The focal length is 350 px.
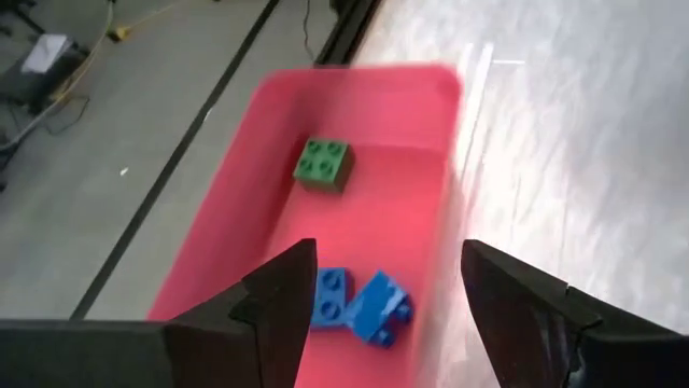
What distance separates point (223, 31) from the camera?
6.486 feet

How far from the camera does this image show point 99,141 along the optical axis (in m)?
1.833

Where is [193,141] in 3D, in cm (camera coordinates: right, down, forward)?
(-71.5, -25.8, 160.8)

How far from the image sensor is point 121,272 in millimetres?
1378

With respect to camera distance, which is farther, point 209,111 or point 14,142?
point 14,142

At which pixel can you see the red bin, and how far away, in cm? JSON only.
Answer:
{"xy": [432, 171], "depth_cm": 23.6}

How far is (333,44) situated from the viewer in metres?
0.305

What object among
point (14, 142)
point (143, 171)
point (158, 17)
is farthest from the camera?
point (158, 17)

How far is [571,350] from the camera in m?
0.058

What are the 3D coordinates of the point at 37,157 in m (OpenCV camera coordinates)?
(-1.747, -0.223, 1.939)

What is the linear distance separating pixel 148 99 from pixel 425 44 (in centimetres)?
199.3

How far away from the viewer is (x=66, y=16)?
2723 mm

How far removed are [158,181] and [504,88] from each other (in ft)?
5.307

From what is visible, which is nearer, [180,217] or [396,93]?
[396,93]

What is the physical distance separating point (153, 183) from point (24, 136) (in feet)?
4.057

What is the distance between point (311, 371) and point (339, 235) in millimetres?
83

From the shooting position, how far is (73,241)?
154.1 centimetres

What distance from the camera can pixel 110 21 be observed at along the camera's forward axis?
8.241 ft
